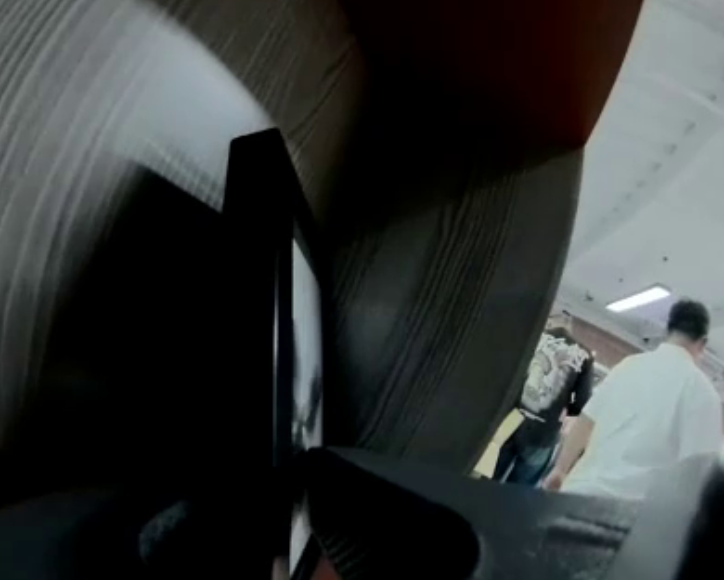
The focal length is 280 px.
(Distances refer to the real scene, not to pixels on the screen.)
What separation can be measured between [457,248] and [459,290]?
24 mm

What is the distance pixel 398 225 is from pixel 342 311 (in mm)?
62

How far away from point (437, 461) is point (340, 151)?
7.32 inches

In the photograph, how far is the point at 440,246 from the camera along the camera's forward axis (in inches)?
6.47

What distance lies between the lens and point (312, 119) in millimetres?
128

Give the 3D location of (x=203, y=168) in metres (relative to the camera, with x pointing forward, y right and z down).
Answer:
(0.080, -0.050, -0.042)

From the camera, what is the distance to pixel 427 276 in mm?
164

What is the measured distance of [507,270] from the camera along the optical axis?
0.152m

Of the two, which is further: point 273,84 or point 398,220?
point 398,220

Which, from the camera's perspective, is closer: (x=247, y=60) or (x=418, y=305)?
(x=247, y=60)

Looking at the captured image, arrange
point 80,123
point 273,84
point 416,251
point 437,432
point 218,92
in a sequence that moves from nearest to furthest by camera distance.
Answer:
point 80,123
point 218,92
point 273,84
point 437,432
point 416,251

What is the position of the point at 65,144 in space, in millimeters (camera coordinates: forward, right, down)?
(39, -66, -38)

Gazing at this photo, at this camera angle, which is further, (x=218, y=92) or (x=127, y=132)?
(x=218, y=92)

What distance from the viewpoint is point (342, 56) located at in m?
0.133

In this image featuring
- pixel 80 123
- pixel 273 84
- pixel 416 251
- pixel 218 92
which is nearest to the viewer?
pixel 80 123

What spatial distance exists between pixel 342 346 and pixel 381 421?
5.0cm

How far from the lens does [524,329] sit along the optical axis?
145mm

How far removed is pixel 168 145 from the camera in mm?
65

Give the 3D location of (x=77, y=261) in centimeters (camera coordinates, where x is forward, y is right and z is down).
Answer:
(4.9, -7.2, -0.9)

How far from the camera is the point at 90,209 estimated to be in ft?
0.162

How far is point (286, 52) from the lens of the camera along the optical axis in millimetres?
97
